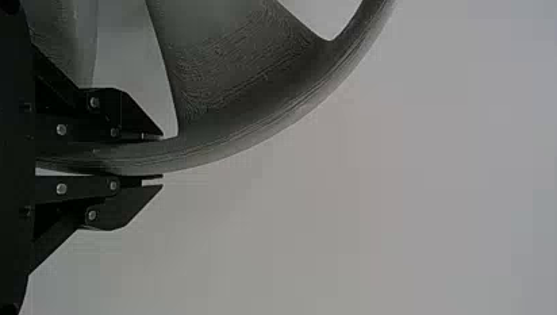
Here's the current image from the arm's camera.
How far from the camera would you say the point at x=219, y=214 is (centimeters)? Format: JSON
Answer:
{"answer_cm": 24.0}
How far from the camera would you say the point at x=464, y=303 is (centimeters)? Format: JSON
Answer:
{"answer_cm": 24.5}
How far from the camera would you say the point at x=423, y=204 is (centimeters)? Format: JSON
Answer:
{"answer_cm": 24.5}
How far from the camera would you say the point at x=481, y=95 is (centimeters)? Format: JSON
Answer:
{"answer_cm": 24.8}
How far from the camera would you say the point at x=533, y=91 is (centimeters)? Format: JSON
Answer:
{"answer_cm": 25.0}
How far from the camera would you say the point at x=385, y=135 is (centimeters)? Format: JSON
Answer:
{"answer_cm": 24.5}
